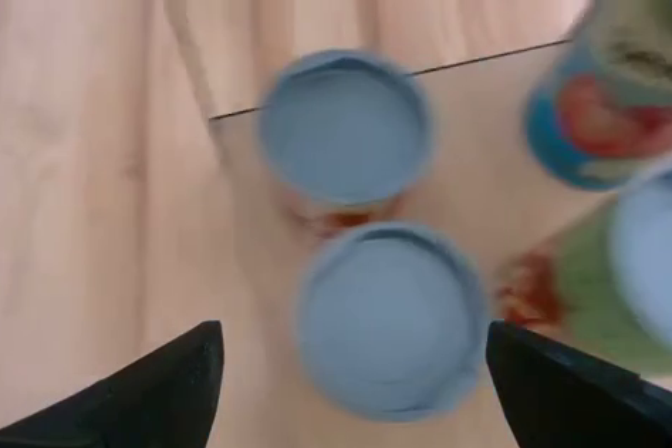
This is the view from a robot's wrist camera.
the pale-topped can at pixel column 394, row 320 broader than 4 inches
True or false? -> False
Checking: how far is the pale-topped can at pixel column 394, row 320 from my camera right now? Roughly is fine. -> 0.15 meters
